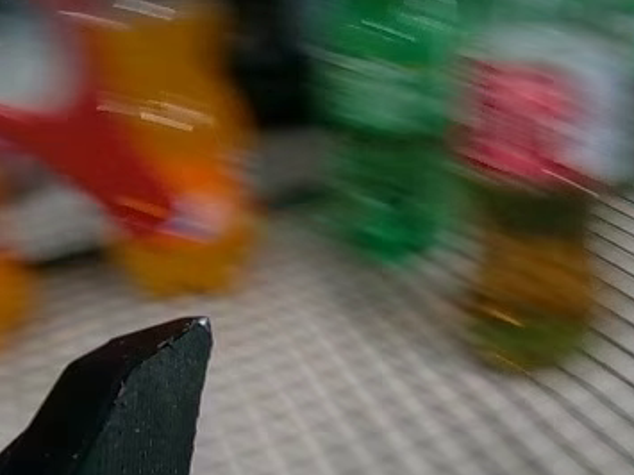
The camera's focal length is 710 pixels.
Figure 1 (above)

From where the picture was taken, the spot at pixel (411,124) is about 27.1cm away.
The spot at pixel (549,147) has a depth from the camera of 20.6cm.
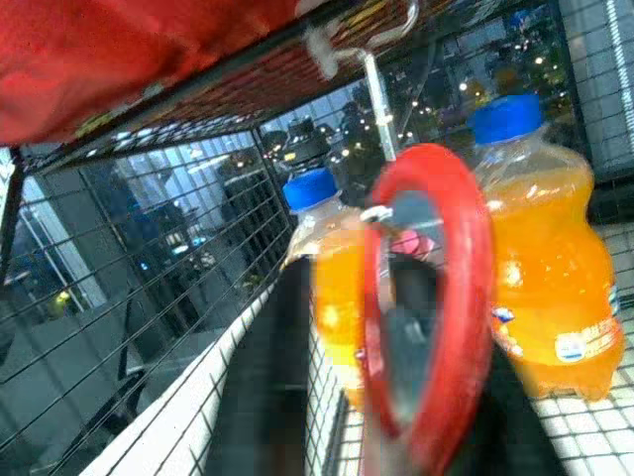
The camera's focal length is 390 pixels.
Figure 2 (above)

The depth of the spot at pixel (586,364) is 18.4cm.
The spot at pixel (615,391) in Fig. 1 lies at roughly 21.7cm from the camera.
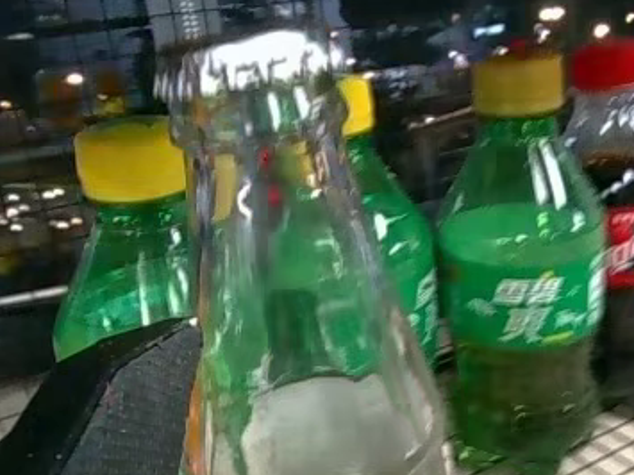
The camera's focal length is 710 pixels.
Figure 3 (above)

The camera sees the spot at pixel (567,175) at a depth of 25.0cm.
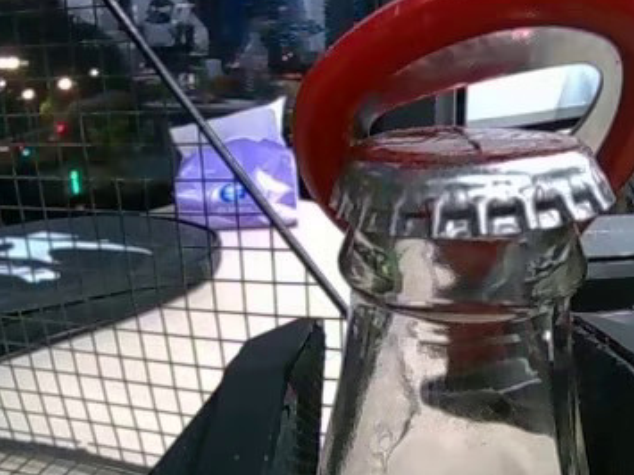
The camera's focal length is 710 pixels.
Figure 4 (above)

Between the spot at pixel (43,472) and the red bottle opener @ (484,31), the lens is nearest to the red bottle opener @ (484,31).
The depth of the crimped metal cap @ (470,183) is 7.0cm.
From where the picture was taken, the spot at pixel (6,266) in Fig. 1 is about 27.3cm away.
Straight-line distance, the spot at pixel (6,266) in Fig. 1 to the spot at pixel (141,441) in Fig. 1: 21.7cm.
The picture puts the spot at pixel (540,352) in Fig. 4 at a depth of 8.0cm.
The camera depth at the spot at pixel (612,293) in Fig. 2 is 17.1cm.
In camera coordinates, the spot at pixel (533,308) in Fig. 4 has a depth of 7.7cm.
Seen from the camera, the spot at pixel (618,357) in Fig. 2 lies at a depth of 18.2cm.
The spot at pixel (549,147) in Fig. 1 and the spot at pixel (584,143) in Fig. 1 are 1.1cm apart.
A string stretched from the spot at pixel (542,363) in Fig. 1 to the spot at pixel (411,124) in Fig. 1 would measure 10.3cm.
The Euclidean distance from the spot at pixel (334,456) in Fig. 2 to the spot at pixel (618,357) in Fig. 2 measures 16.0cm.
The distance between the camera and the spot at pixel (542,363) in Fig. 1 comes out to 23.3cm.
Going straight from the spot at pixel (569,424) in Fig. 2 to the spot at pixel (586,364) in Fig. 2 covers 3.6cm.
